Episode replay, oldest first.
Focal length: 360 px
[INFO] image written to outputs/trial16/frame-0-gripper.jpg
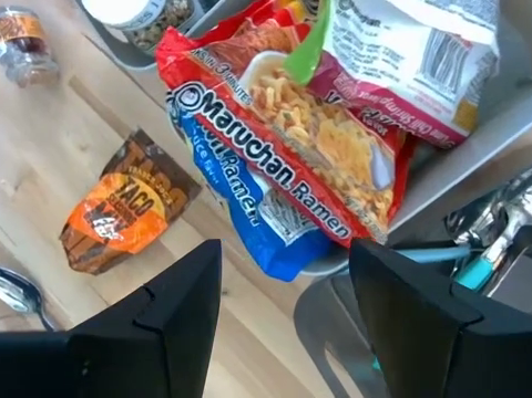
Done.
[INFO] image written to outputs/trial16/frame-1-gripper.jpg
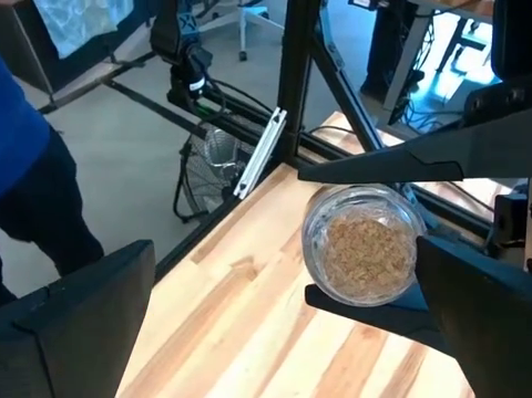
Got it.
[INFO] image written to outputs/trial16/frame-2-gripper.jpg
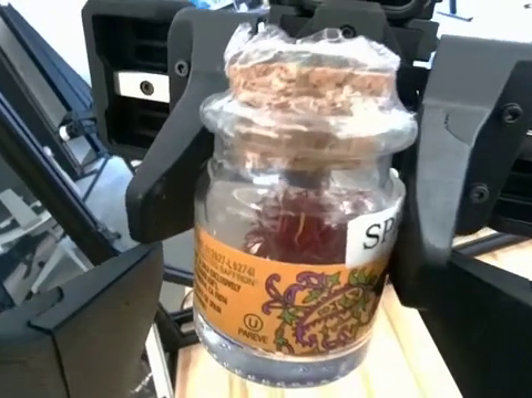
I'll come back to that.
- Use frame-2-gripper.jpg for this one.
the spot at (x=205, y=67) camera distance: 11 cm.
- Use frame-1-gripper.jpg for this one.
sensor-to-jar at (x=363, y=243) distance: 11 cm.
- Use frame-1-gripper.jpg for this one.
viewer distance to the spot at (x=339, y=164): 12 cm.
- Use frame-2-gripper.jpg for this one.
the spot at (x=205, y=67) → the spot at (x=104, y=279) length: 7 cm.
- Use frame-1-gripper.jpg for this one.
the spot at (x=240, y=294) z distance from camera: 47 cm.
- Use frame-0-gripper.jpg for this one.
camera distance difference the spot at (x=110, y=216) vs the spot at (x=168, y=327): 23 cm.
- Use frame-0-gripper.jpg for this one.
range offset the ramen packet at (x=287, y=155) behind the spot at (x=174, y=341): 10 cm.
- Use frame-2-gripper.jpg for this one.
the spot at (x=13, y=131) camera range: 43 cm.
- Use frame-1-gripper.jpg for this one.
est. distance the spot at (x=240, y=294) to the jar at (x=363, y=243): 38 cm.
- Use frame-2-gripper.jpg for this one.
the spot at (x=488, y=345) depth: 8 cm.
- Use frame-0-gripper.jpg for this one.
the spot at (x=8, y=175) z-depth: 34 cm.
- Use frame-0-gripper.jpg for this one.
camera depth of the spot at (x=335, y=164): 16 cm.
